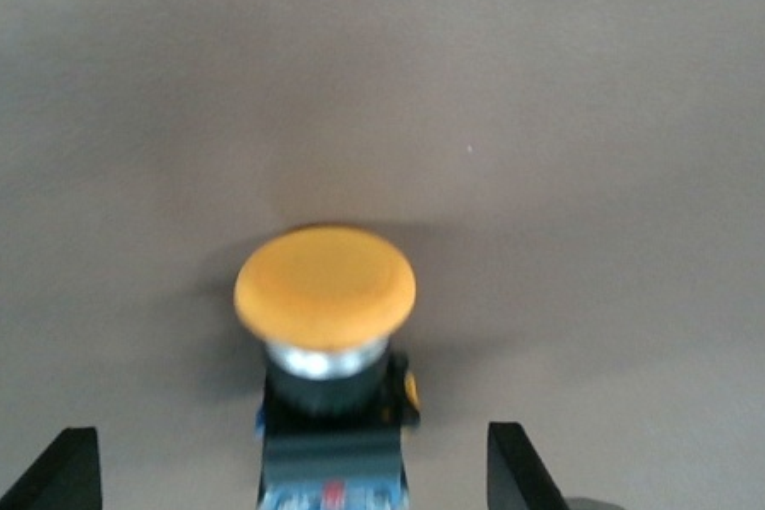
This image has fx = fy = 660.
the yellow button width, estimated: 4 cm.
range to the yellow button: 14 cm.
